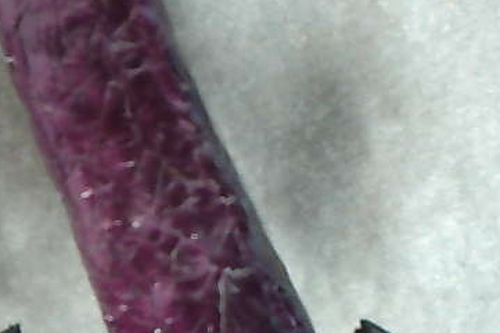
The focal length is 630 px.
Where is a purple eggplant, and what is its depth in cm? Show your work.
Position in the image: (208, 323)
Opposite edges: (68, 211), (219, 143)
Size in pixels = √((219 − 68)² + (211 − 143)²) = 166 px
Real size ≈ 3.4 cm
Depth = focal length × real size ÷ size in pixels = 630 × 3.4 ÷ 166 = 12.9 cm
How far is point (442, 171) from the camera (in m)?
0.163
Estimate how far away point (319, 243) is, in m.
0.161
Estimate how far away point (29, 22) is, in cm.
12.2
